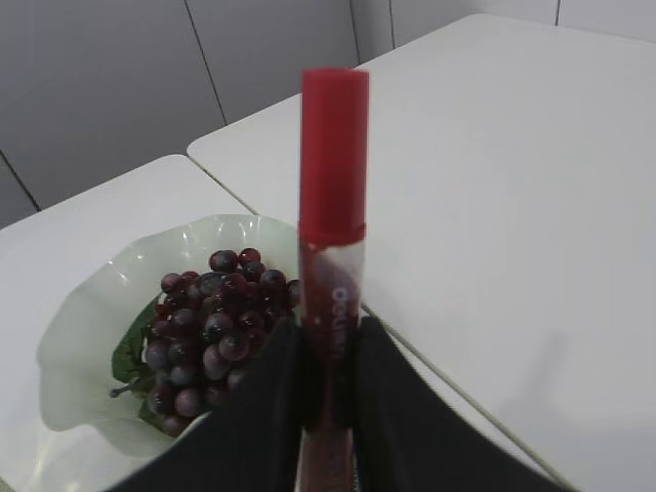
The surface at (392, 56) appears at a camera distance of 32 inches.
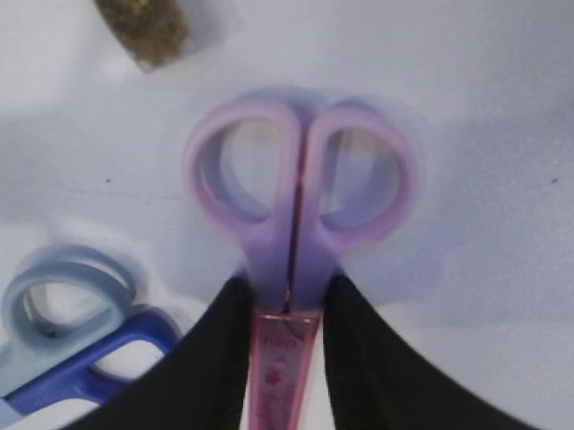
The surface at (544, 33) appears at a camera distance of 3 inches.
